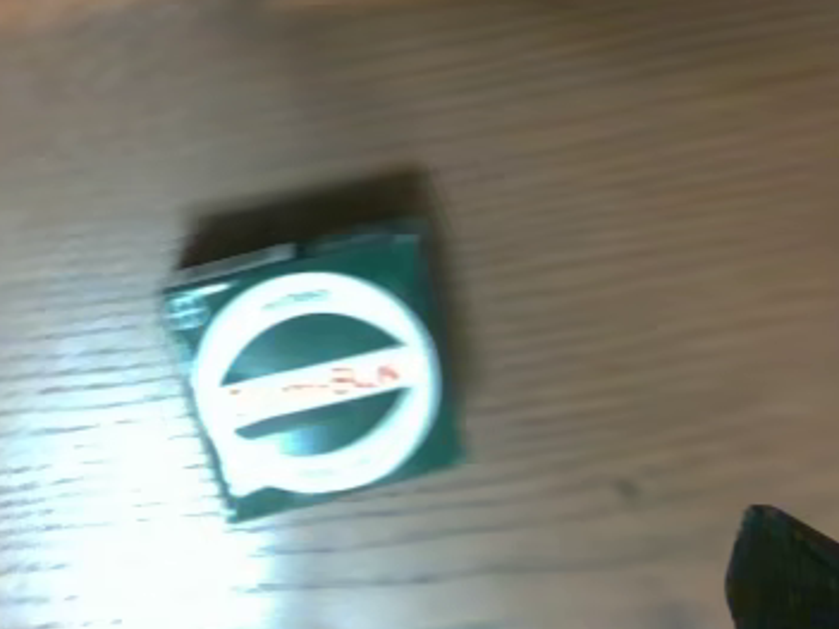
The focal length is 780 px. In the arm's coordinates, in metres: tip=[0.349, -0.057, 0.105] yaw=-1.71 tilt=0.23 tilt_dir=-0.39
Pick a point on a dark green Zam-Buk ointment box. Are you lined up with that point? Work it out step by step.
Dark green Zam-Buk ointment box: pixel (299, 319)
Going straight down, the gripper lands at: (324, 352)
Gap right in the picture ≈ -0.005 m
Gap up in the picture ≈ 0.007 m
Picture right, in the arm's axes = (cos(yaw), sin(yaw)) = (cos(-1.71), sin(-1.71)) = (-0.139, -0.990)
Picture up, in the arm's axes = (-sin(yaw), cos(yaw)) = (0.990, -0.139)
Move = gap right × picture right + gap up × picture up = -0.005 × (-0.139, -0.990) + 0.007 × (0.990, -0.139) = (0.008, 0.004) m
Goal = tip + move = (0.349, -0.057) + (0.008, 0.004) = (0.357, -0.053) m
Length of the move = √(0.008² + 0.004²) = 0.009 m
Lined up (within 0.02 m)? 0.009 < 0.02, so yes
